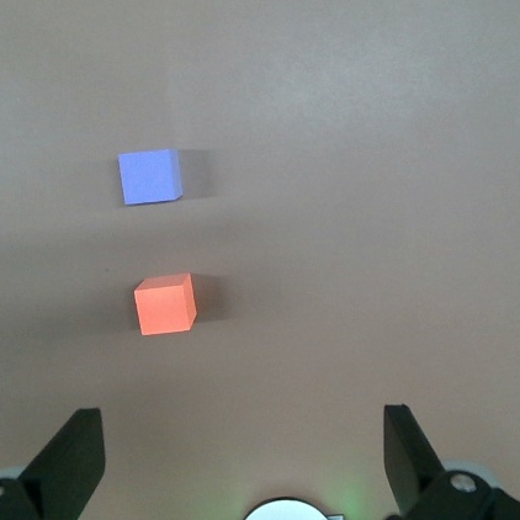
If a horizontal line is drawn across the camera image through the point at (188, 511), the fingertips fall above it.
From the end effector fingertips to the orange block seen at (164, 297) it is 45 cm.
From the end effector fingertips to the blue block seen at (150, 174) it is 44 cm.
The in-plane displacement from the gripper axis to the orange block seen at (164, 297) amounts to 12 cm to the left and 6 cm down.
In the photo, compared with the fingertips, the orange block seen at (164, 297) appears higher.
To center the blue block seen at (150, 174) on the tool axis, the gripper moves 13 cm to the left and 9 cm up.
